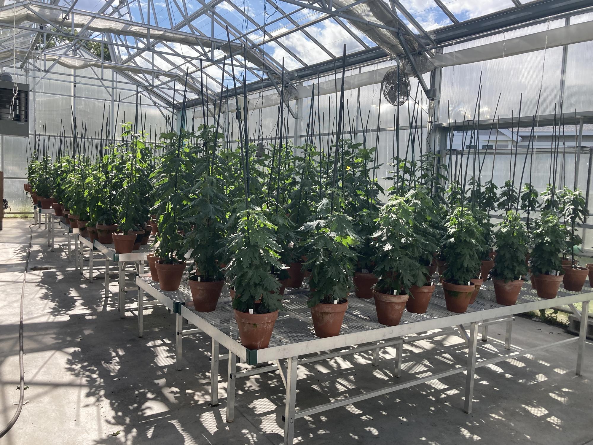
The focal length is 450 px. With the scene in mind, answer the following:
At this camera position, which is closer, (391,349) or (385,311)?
(385,311)

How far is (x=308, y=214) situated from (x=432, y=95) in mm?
4429

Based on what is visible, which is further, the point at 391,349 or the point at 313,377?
the point at 391,349

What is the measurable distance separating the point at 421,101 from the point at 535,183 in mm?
1931

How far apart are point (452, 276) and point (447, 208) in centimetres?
92

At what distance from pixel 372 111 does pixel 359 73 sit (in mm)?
769

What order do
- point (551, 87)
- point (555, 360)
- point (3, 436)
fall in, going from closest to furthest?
point (3, 436), point (555, 360), point (551, 87)

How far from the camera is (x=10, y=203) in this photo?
13000 millimetres

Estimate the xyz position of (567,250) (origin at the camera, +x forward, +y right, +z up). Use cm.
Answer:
(394, 240, -25)

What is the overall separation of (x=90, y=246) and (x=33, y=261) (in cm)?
308

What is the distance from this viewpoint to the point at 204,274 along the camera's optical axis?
3.10 m

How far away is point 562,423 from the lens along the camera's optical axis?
3.26 metres

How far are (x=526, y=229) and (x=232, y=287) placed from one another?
2.97 meters

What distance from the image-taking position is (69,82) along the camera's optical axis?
44.1 ft

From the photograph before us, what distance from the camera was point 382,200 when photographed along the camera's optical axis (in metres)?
8.44

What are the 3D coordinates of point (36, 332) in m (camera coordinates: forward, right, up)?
(4.54, -2.64, -1.12)

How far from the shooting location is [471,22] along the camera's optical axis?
252 inches

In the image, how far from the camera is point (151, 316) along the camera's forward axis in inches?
209

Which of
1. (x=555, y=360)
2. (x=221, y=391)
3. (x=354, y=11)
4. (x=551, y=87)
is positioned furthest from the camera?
(x=354, y=11)

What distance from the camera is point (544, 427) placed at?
3186 mm

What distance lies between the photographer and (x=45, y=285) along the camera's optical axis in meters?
6.33

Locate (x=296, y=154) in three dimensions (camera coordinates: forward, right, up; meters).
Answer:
(10.41, 0.00, 1.58)

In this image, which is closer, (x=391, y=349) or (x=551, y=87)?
(x=391, y=349)
